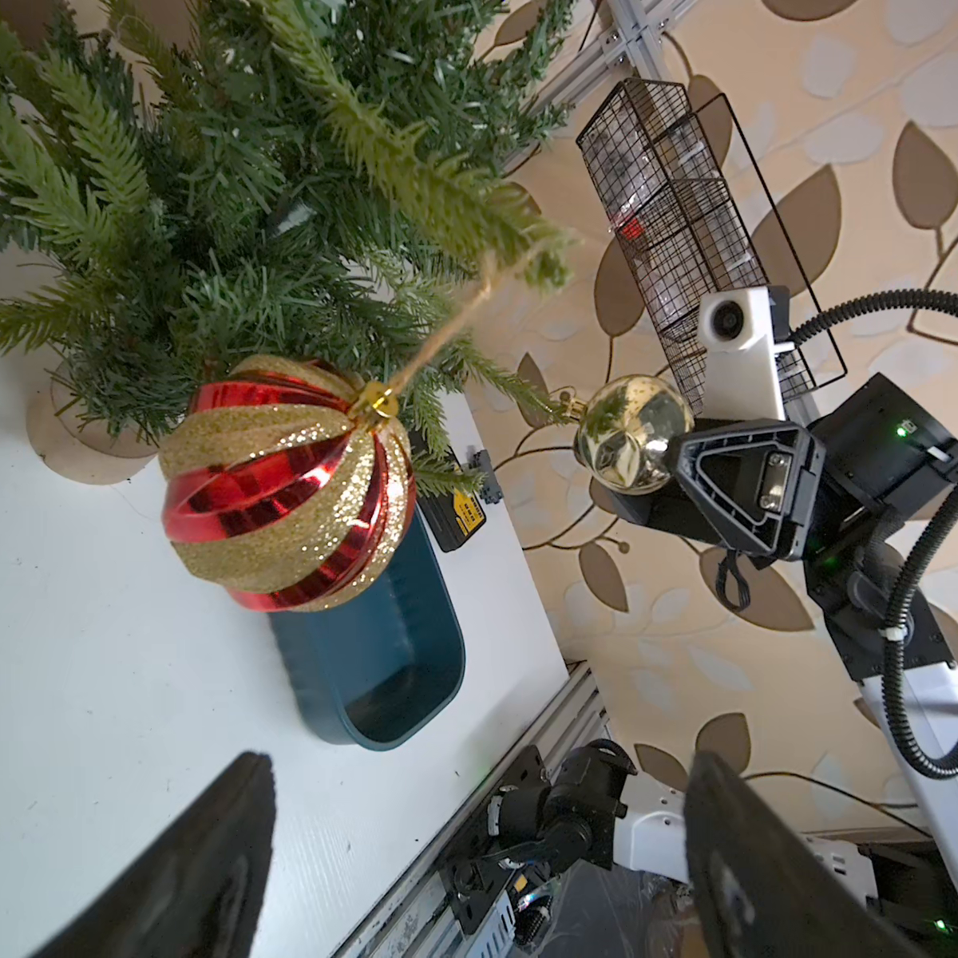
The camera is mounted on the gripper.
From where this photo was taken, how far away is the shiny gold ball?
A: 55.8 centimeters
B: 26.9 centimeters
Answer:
B: 26.9 centimeters
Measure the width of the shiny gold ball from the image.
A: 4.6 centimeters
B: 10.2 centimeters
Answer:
A: 4.6 centimeters
